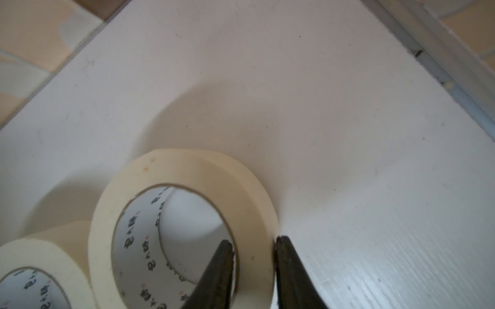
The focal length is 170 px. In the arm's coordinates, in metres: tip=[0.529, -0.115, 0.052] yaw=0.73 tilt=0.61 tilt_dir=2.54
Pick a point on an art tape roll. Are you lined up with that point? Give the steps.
Art tape roll: pixel (136, 279)
Where the gripper would land if it went straight down: (250, 250)
Error right in the picture ~ -0.066 m
Error up in the picture ~ -0.019 m
Picture right, in the arm's axes = (cos(yaw), sin(yaw)) = (cos(0.73), sin(0.73)) = (0.745, 0.667)
Picture up, in the arm's axes = (-sin(yaw), cos(yaw)) = (-0.667, 0.745)
Move = error right * picture right + error up * picture up = -0.066 * (0.745, 0.667) + (-0.019) * (-0.667, 0.745) = (-0.036, -0.058) m
Goal = tip + move = (0.529, -0.115) + (-0.036, -0.058) = (0.493, -0.173) m
Length of the move = sqrt((-0.036)**2 + (-0.058)**2) = 0.068 m
Lined up (within 0.02 m)? 0.068 >= 0.02, so no
